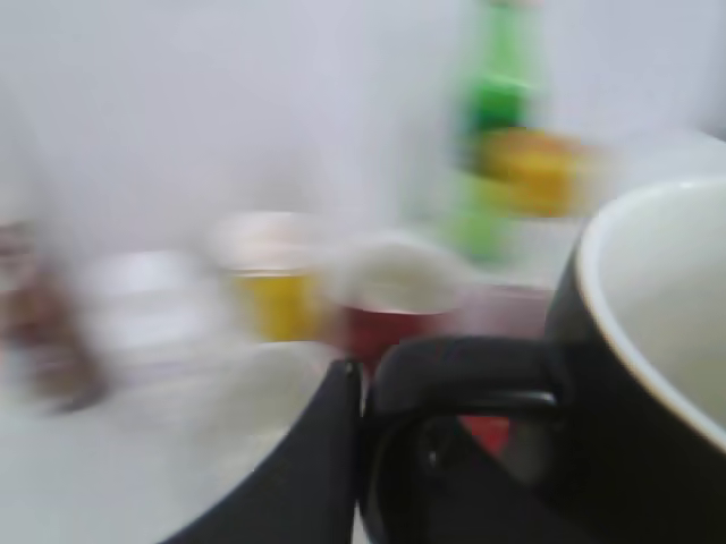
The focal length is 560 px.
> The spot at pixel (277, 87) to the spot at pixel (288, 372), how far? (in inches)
9.3
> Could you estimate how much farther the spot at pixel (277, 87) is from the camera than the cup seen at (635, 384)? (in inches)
14.5
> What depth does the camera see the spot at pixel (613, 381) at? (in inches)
2.9
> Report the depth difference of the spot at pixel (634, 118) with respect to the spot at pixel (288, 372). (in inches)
13.7
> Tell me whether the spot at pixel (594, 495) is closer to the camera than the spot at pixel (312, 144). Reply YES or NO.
YES.
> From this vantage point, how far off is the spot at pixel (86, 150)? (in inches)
15.5
